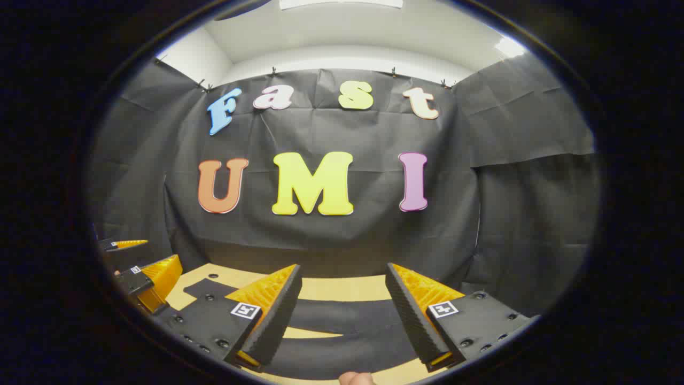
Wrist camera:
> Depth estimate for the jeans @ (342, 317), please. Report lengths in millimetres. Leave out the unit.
459
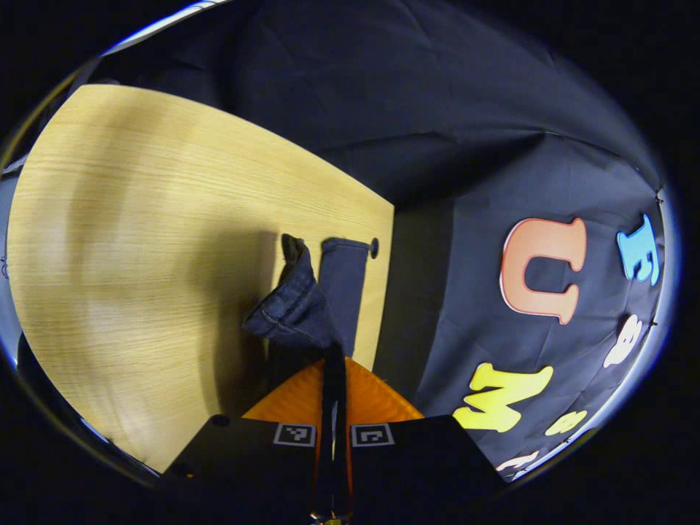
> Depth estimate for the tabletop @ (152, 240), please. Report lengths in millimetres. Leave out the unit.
138
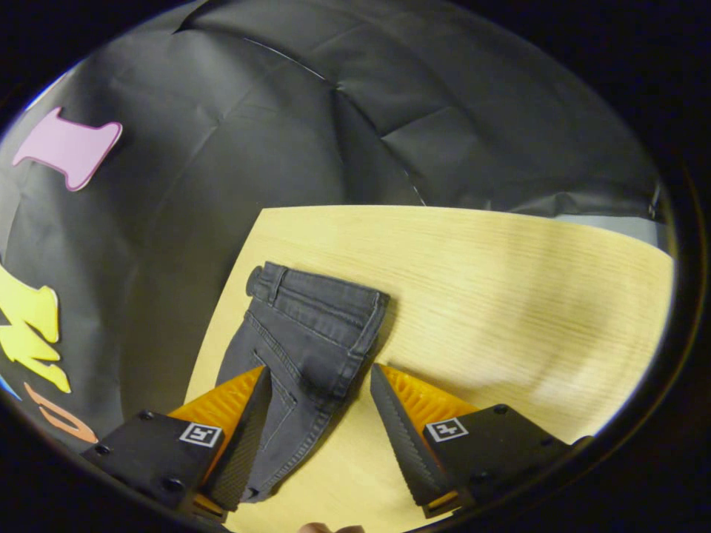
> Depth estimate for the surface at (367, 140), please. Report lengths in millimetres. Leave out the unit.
619
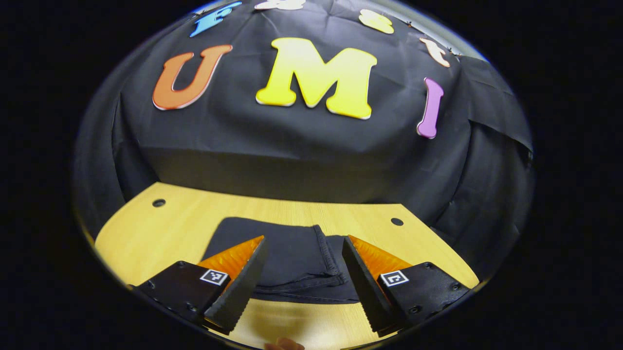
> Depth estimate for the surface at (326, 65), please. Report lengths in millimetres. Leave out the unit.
320
